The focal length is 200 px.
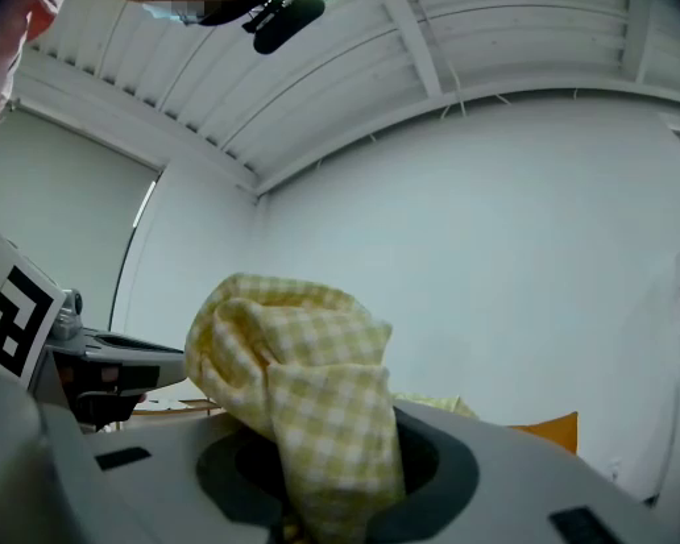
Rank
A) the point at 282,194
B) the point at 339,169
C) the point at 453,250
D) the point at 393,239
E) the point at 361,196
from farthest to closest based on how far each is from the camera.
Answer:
the point at 282,194 → the point at 339,169 → the point at 361,196 → the point at 393,239 → the point at 453,250

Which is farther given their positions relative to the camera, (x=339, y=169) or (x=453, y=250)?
(x=339, y=169)

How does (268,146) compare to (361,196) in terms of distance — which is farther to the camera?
(268,146)

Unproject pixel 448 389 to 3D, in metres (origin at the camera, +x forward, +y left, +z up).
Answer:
(0.714, -0.479, -0.507)

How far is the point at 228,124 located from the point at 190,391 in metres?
2.08

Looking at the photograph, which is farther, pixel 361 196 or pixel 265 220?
pixel 265 220

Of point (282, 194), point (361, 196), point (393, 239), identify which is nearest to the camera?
point (393, 239)

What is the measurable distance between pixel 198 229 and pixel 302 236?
862 millimetres

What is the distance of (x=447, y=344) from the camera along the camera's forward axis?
0.79m

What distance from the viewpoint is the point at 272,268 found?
1.58m

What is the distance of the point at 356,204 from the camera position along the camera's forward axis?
1.34 meters

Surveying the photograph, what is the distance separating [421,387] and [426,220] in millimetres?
867

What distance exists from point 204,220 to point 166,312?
79.4cm

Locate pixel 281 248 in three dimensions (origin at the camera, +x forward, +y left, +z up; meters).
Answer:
(1.605, 0.480, 0.198)

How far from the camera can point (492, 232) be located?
0.84 m

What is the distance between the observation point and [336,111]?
1.35m

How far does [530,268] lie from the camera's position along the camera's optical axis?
697mm

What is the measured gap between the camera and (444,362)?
30.23 inches

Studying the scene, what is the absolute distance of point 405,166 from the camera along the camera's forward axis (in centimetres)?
123.8

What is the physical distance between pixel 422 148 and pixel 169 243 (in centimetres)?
191.5

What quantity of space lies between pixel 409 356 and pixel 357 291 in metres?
0.45

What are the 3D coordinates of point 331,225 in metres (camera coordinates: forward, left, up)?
(1.396, 0.061, 0.326)

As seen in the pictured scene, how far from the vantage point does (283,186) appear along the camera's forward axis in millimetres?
1906
